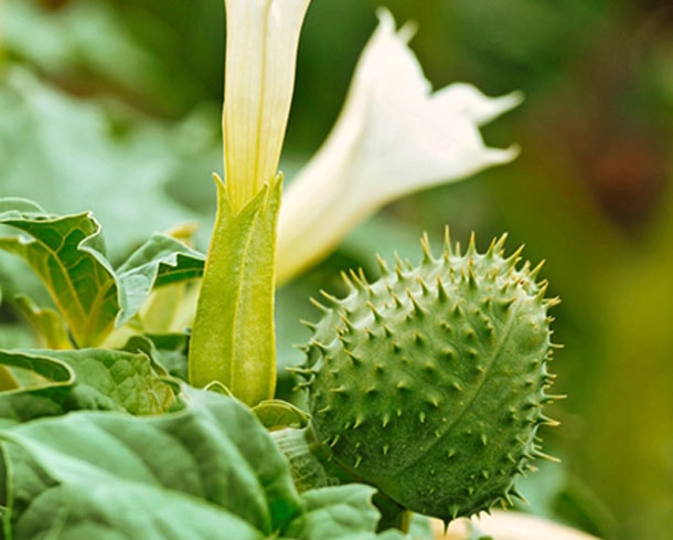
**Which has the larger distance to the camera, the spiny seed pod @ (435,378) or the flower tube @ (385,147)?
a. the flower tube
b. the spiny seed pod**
a. the flower tube

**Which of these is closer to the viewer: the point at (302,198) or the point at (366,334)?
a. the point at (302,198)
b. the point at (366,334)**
b. the point at (366,334)

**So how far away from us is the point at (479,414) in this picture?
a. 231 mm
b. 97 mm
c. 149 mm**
a. 231 mm

